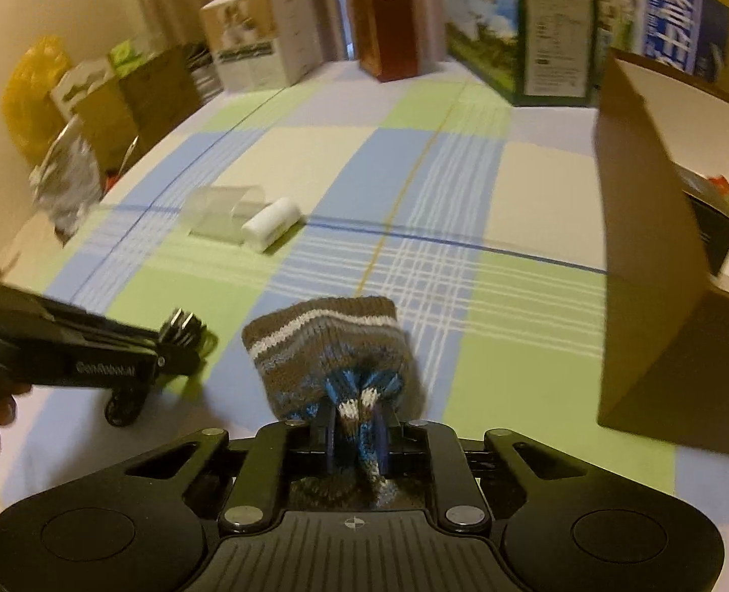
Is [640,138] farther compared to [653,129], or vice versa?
[640,138]

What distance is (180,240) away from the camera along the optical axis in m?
0.325

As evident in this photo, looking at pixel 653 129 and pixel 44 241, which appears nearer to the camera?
pixel 653 129

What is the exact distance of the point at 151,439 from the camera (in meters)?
0.197

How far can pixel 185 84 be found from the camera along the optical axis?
111.3 centimetres

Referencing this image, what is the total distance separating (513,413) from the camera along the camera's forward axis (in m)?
0.185

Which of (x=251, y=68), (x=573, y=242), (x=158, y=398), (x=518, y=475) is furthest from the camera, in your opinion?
(x=251, y=68)

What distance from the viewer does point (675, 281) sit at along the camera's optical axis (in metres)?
0.110

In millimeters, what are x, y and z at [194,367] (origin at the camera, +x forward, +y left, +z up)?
(225, 110, -45)

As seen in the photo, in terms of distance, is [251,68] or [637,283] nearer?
[637,283]

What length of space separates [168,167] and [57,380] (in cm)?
40.7

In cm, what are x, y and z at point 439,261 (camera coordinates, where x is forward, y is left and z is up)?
(26.1, -5.2, 2.4)

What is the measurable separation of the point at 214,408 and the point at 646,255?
25.5cm

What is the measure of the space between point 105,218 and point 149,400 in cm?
30.3

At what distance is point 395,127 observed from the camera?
1.306ft

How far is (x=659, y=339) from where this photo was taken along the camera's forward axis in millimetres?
118

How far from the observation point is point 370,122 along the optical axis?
41.3 cm

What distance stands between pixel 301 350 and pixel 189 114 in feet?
4.566

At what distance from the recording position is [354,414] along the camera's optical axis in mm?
125

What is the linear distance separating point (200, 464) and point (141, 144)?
1219 millimetres

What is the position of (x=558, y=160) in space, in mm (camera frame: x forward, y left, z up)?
(326, -194, 138)

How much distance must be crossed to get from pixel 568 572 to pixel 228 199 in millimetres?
328

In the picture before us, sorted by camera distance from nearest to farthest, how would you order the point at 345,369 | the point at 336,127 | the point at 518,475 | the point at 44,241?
1. the point at 518,475
2. the point at 345,369
3. the point at 336,127
4. the point at 44,241
